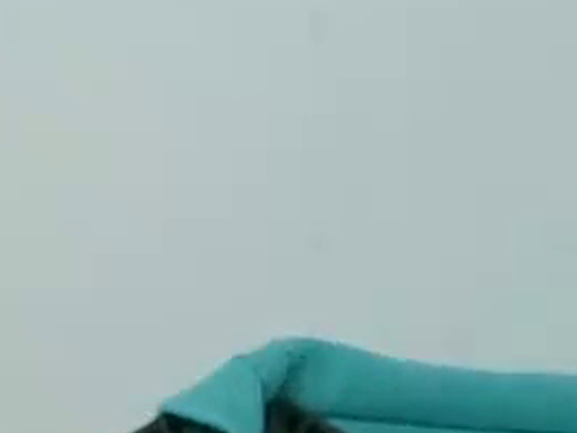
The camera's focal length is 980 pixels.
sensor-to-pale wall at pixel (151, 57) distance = 32 centimetres
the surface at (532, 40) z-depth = 33 centimetres
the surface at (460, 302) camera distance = 35 centimetres
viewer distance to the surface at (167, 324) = 35 centimetres
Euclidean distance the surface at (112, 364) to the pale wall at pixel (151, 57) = 11 centimetres
